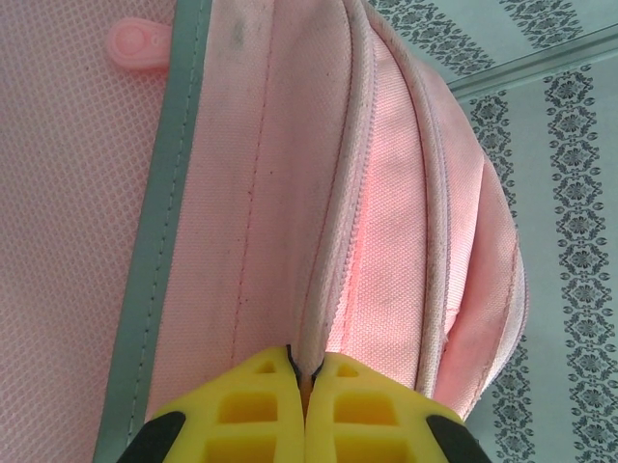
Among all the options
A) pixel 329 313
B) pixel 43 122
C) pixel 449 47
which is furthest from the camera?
pixel 449 47

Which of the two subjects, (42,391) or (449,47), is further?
(449,47)

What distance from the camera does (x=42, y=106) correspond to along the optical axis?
11.4cm

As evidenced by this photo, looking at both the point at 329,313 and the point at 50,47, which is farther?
the point at 50,47

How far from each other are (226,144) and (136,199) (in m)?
0.032

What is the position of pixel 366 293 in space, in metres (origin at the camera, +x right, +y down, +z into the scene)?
(0.020, 0.018, 0.117)

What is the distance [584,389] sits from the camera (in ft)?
2.129

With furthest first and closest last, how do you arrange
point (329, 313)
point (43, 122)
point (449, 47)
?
point (449, 47) > point (43, 122) > point (329, 313)

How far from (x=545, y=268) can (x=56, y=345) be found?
77.5 cm

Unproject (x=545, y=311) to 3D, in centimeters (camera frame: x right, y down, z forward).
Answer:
(44.4, 14.0, 68.9)

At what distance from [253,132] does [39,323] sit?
8.5 cm

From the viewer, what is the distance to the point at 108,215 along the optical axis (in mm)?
113

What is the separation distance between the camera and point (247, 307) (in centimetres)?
11.0

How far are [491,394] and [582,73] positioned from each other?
2.017ft

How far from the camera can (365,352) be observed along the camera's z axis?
11.5 cm

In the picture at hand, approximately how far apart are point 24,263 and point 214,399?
8.0cm

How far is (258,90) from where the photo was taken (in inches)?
4.59

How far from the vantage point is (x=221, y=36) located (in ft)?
0.385

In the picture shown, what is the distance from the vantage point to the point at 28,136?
11.3cm

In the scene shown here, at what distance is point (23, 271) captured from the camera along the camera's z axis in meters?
0.111

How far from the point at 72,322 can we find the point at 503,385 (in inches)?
32.45

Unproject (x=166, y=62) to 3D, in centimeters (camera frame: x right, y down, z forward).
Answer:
(-4.2, -5.3, 11.7)

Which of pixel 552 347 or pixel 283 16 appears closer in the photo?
pixel 283 16
